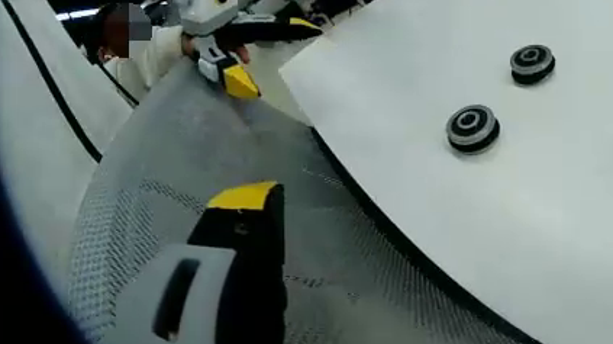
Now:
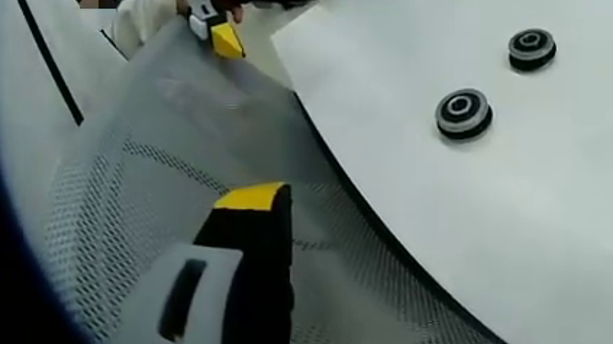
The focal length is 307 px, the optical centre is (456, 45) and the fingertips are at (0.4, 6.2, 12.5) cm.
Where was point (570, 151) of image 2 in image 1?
[574, 157]
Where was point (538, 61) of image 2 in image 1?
[538, 74]
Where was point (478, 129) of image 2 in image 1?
[487, 141]
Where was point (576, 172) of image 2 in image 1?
[581, 175]
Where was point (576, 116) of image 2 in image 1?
[578, 124]
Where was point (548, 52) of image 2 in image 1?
[547, 66]
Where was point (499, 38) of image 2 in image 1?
[500, 56]
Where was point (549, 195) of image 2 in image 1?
[558, 199]
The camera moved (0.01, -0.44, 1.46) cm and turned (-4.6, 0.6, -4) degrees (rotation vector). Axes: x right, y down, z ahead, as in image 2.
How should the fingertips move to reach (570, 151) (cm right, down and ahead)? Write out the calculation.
Same point in image 1: (574, 157)
Lens distortion: too large to triangulate
Depth ≈ 19.1 cm
Right of the camera ≈ 7.8 cm
Down from the camera ≈ 7.2 cm
From the fingertips = (right, down, depth) − fingertips = (7.8, 7.2, 19.1) − (0.4, 6.2, 12.5) = (7.4, 1.0, 6.6) cm
If I closed now, would that point be between the fingertips? no
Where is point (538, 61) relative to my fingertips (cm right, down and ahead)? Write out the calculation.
Same point in image 1: (538, 74)
Lens distortion: small
Without the rotation = (538, 74) rotated by (4.6, -0.6, 4) degrees = (533, 55)
Parallax in y = 55 − 61 = -6 px, too small to triangulate
Depth ≈ 26.2 cm
Right of the camera ≈ 7.2 cm
Down from the camera ≈ 1.4 cm
From the fingertips = (right, down, depth) − fingertips = (7.2, 1.4, 26.2) − (0.4, 6.2, 12.5) = (6.8, -4.8, 13.7) cm
If I closed now, would that point be between the fingertips? no
